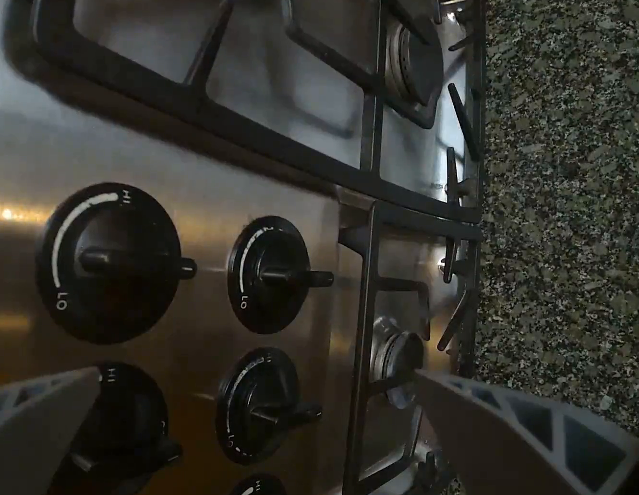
Compute the depth of the black knobs at pixel (109, 272) in camera coordinates.
0.179m, roughly.
what is distance between the point at (141, 4) and the black knobs at pixel (109, 272)
That's roughly 0.135m.
Tell me the distance from the camera to the point at (253, 414).
It's 0.245m away.
Which of these two is further from the camera: the point at (500, 219), the point at (16, 379)?
Probably the point at (500, 219).
